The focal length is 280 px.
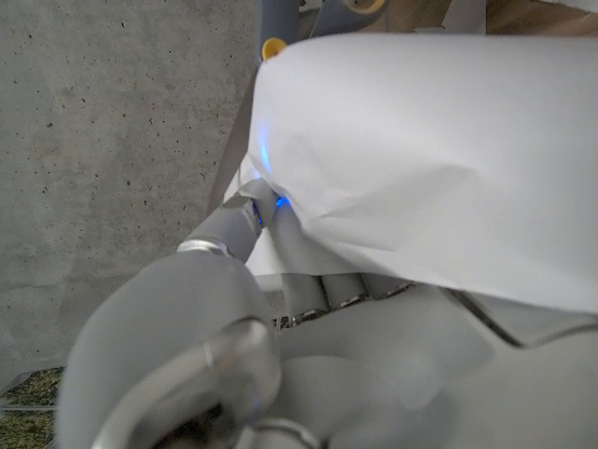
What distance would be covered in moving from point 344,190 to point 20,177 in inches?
35.69

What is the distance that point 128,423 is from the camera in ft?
0.140

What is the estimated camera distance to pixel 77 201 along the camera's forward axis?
2.383 feet

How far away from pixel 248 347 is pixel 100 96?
2.679ft

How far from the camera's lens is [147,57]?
0.664 meters

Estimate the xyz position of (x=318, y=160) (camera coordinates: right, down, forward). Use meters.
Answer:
(0.007, -0.019, 0.090)

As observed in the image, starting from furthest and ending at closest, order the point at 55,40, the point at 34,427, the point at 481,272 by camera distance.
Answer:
the point at 55,40, the point at 34,427, the point at 481,272

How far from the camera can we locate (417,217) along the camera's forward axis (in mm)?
74

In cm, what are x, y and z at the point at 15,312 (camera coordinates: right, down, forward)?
(-73.7, 21.2, 77.7)

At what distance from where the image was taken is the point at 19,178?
70.0cm

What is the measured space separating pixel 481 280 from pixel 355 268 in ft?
0.128

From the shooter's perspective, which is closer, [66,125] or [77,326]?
[66,125]

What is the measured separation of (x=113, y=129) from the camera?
0.693m

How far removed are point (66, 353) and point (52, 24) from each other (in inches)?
29.70

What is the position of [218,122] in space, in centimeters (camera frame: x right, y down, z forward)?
(-19.7, -23.3, 71.4)

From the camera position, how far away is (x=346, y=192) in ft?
0.282

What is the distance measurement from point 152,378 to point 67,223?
0.885 m

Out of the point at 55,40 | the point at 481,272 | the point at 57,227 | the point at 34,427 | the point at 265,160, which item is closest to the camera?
the point at 481,272

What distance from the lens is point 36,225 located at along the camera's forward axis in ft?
2.394

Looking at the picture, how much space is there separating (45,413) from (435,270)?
2.725ft

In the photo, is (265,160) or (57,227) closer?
(265,160)

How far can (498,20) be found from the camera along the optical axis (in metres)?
0.257

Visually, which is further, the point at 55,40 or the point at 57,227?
the point at 57,227
